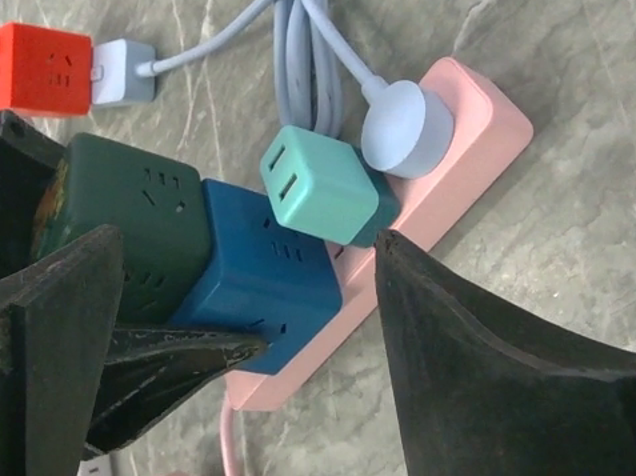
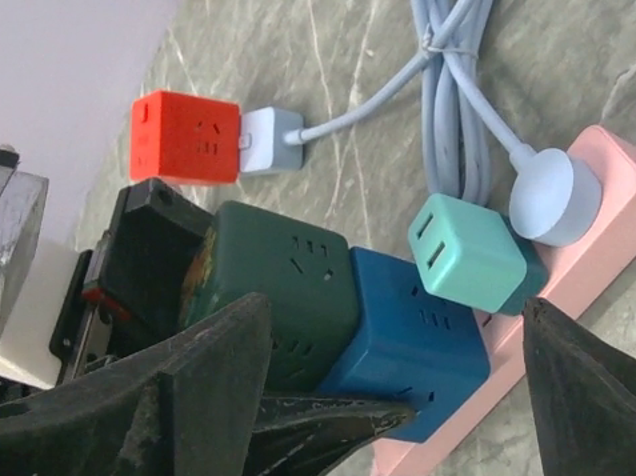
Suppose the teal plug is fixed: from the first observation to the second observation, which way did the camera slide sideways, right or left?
left

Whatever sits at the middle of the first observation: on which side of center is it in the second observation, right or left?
right

